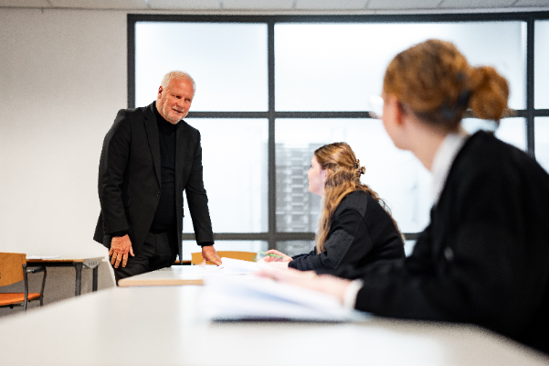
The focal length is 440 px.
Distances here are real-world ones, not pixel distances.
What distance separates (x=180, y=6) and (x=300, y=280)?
411 centimetres

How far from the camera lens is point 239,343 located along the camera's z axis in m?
0.55

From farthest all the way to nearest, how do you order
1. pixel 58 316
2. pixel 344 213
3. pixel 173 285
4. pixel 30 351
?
pixel 344 213
pixel 173 285
pixel 58 316
pixel 30 351

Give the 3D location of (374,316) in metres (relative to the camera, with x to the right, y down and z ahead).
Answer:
(0.16, 0.21, 0.71)

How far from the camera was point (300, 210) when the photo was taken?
438cm

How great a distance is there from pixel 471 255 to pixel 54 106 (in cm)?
448

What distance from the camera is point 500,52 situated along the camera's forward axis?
4488 millimetres

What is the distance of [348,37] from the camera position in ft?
14.7

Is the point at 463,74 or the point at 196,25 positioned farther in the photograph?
the point at 196,25

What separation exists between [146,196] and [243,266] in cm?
75

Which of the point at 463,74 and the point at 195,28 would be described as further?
the point at 195,28

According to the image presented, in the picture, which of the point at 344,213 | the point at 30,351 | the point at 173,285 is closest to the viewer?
the point at 30,351

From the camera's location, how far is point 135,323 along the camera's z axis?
2.22ft

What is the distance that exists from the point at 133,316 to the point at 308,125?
3.80 meters

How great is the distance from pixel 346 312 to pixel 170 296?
46 cm

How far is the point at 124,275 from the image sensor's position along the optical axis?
2031 mm

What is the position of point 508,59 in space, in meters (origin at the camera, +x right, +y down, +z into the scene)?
(2.36, -1.25, 4.45)

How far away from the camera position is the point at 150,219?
6.90 feet

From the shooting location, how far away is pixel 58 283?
4172 mm

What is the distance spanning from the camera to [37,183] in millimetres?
4273

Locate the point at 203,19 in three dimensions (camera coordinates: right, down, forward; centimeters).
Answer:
(-71, -162, 438)

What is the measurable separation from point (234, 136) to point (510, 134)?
9.14 ft

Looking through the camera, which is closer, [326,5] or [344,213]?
[344,213]
